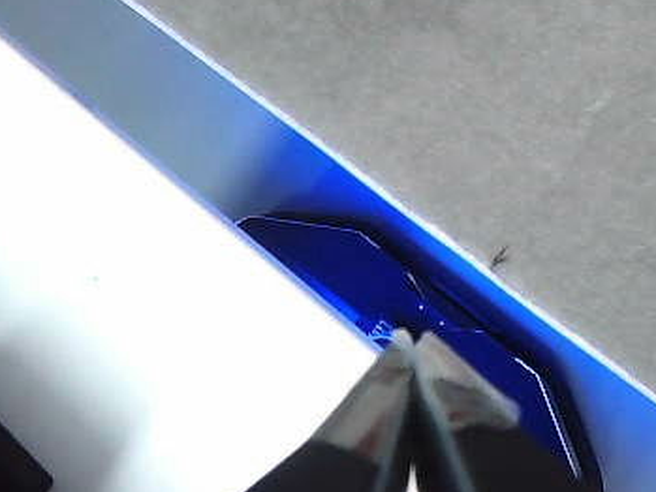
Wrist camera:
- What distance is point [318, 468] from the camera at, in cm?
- Approx. 9.2 cm
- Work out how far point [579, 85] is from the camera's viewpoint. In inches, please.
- Approx. 12.9 in
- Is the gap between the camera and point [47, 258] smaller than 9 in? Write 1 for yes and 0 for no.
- 0
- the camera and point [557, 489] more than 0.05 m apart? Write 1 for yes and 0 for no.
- 1
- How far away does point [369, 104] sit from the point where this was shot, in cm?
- Approx. 35.5 cm
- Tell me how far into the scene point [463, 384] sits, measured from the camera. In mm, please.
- Approx. 113 mm
